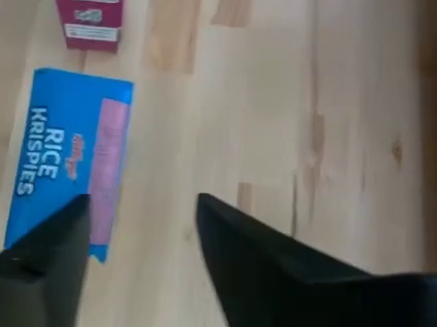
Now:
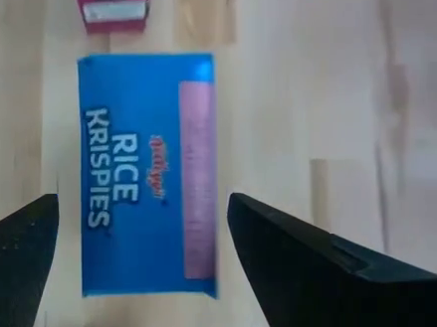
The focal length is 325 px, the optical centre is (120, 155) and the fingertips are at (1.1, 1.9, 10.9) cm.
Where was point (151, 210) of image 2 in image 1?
[63, 187]
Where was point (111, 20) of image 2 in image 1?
[89, 39]
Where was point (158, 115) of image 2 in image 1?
[83, 120]
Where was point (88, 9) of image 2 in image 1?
[68, 27]
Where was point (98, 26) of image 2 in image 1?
[76, 42]
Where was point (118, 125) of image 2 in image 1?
[53, 122]
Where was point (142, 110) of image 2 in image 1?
[72, 114]
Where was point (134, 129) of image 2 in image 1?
[64, 127]
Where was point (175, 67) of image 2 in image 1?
[103, 88]
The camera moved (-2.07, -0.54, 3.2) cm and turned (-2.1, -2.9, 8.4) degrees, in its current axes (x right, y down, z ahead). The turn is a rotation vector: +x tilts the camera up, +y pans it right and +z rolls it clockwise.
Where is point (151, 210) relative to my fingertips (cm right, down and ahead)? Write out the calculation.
Same point in image 1: (63, 187)
Lens distortion: small
Corrected for the turn = (63, 187) rotated by (2.1, 2.9, -8.4) degrees = (84, 182)
Disparity in x = 84 - 151 = -67 px
Pixels from centre = 84 - 120 = -36 px
Depth = (focal length · move right - pixels from centre · move ahead) / disparity = (325 · (-2.07) - (-36) · 3.2) / (-67) = (-672.75 - (-115.2)) / (-67) = -557.55 / (-67) = 8.3 cm
Right of the camera = (x - centre x) · depth / focal length = (151 - 120) · 8.3 / 325 = 0.8 cm
Down from the camera = (y - centre y) · depth / focal length = (210 - 155) · 8.3 / 325 = 1.4 cm
Offset = (right, down, depth) - fingertips = (0.8, 1.4, 8.3) - (1.1, 1.9, 10.9) = (-0.3, -0.5, -2.6) cm
Between the fingers? maybe
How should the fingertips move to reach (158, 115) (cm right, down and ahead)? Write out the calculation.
Same point in image 1: (83, 120)
Lens distortion: small
Corrected for the turn = (83, 120) rotated by (2.1, 2.9, -8.4) degrees = (94, 113)
Disparity in x = 94 - 158 = -64 px
Pixels from centre = 94 - 120 = -26 px
Depth = (focal length · move right - pixels from centre · move ahead) / disparity = (325 · (-2.07) - (-26) · 3.2) / (-64) = (-672.75 - (-83.2)) / (-64) = -589.55 / (-64) = 9.2 cm
Right of the camera = (x - centre x) · depth / focal length = (158 - 120) · 9.2 / 325 = 1.1 cm
Down from the camera = (y - centre y) · depth / focal length = (115 - 155) · 9.2 / 325 = -1.1 cm
Offset = (right, down, depth) - fingertips = (1.1, -1.1, 9.2) - (1.1, 1.9, 10.9) = (0.0, -3.0, -1.7) cm
Between the fingers? no
